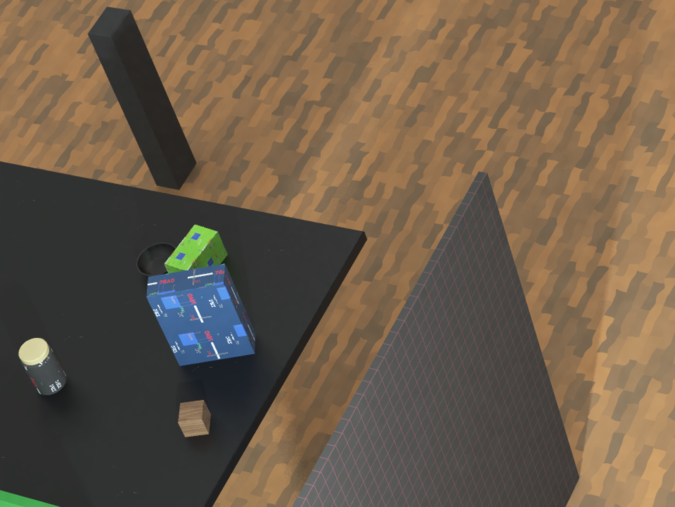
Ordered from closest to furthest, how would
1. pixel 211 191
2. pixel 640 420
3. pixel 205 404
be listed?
pixel 205 404 → pixel 640 420 → pixel 211 191

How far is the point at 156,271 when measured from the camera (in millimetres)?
5059

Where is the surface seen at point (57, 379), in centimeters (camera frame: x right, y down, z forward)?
(-59.5, 26.6, 487.3)

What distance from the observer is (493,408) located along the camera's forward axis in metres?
4.874

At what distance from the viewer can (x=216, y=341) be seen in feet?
15.741

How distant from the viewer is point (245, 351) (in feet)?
15.815

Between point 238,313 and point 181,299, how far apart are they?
0.125 metres

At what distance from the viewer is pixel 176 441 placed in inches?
185.82

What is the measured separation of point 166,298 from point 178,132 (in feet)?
5.550

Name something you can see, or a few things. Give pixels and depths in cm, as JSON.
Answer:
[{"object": "cube", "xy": [194, 418], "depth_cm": 467.9}, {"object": "box", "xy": [197, 251], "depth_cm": 496.3}]

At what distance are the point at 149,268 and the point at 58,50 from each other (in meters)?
2.029

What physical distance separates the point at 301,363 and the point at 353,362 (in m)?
0.137

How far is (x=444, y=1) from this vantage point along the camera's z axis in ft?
21.784

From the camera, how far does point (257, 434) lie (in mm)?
5727

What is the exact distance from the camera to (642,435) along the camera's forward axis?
5420 mm

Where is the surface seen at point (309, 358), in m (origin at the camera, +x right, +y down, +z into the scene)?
(-0.071, 0.268, 5.851)

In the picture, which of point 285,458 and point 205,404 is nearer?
point 205,404
